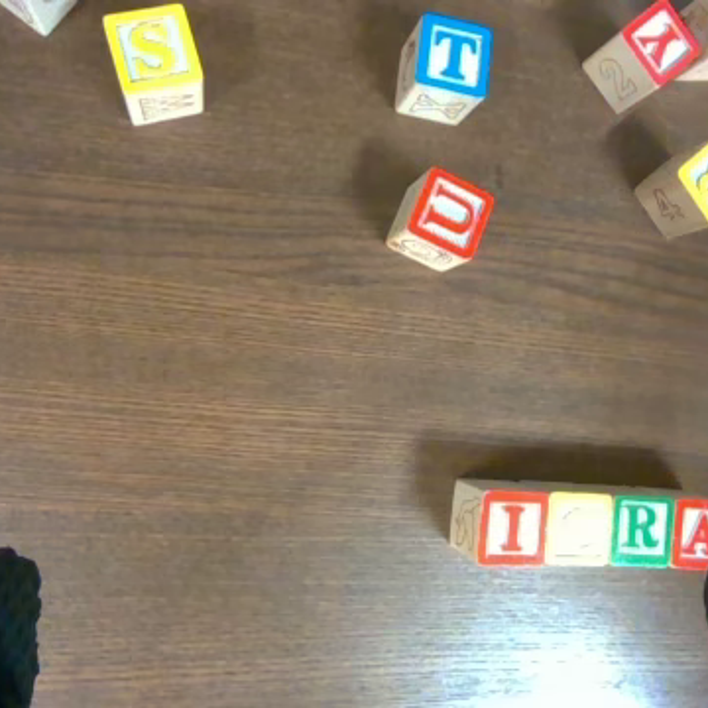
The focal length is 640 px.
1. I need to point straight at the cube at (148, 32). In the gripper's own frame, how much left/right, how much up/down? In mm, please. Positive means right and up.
(-75, 76)
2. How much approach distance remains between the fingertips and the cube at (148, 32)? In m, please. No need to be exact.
0.19
